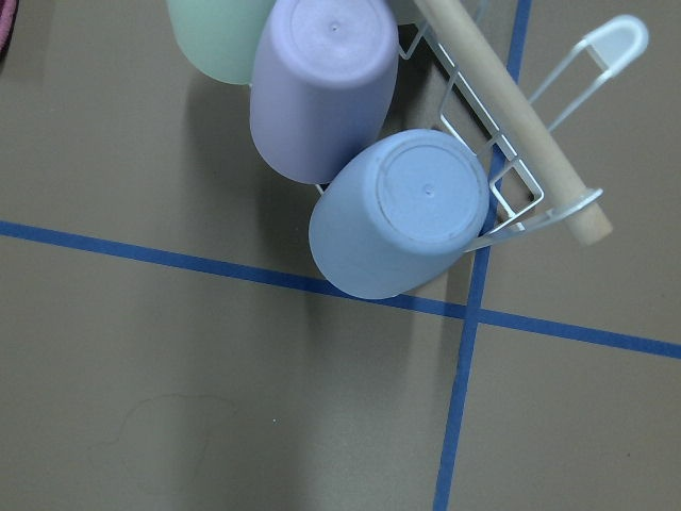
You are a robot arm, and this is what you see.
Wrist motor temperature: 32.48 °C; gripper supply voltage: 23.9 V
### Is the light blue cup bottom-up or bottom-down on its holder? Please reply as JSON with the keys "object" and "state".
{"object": "light blue cup", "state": "bottom-up"}

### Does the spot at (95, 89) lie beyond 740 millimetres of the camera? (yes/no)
No.

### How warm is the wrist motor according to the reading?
The wrist motor is at 32.48 °C.

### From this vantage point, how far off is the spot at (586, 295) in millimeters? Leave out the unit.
355

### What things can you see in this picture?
There are some pastel cups, a white wire rack with a wooden rod, and a grey-brown surface crossed by blue lines.

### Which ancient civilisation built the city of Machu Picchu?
Machu Picchu was built by the Inca in the 15th century.

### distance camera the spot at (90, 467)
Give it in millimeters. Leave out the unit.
339

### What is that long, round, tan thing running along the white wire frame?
It looks like a wooden rod that forms part of the rack.

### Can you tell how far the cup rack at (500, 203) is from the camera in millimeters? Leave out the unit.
355

